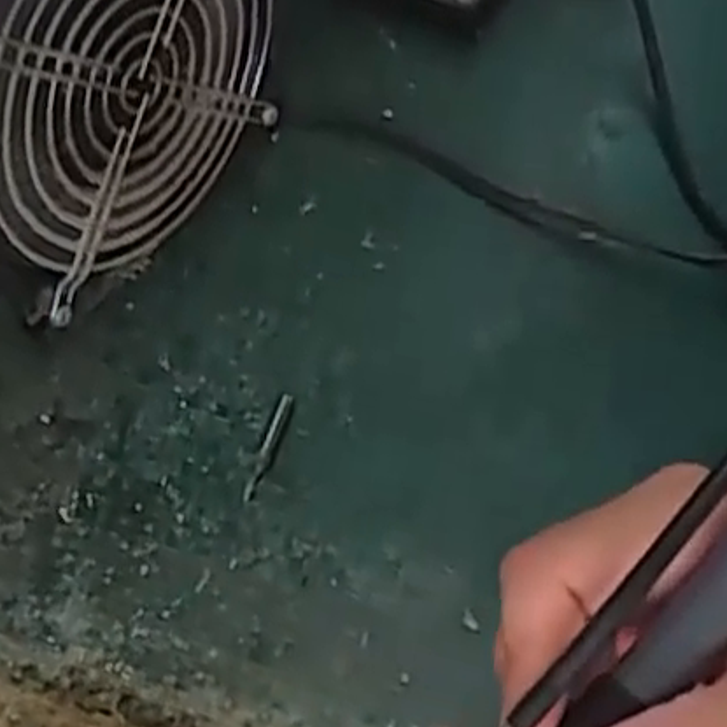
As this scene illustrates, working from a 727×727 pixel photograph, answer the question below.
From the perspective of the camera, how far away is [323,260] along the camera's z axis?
0.41 meters

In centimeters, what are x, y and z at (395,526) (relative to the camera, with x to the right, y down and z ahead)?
(0.9, 5.1, 36.0)

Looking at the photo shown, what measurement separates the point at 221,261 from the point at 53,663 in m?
0.15

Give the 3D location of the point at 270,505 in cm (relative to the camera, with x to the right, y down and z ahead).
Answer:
(-3.0, 4.5, 36.3)

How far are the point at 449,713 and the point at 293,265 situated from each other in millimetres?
167

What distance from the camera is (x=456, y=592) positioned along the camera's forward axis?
350 millimetres

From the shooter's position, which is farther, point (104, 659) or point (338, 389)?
point (338, 389)

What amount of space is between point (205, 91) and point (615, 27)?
0.606 feet

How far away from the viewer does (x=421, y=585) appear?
351 millimetres

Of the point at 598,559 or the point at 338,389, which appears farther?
the point at 338,389

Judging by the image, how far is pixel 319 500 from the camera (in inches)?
14.37

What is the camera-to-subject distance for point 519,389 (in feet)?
1.27

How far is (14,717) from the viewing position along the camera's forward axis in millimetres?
316

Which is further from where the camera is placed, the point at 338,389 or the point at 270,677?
the point at 338,389

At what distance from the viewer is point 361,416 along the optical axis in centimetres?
38.4

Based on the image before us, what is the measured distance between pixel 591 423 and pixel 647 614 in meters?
0.15

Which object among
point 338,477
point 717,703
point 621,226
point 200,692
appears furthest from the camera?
point 621,226

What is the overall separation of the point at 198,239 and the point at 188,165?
0.03 meters

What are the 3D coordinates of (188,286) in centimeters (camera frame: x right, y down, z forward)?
(-6.3, -2.7, 40.3)

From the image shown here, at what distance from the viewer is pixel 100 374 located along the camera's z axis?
385mm

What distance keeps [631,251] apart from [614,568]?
192mm

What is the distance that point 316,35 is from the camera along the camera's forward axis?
0.44m

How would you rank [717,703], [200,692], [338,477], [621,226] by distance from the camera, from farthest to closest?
1. [621,226]
2. [338,477]
3. [200,692]
4. [717,703]
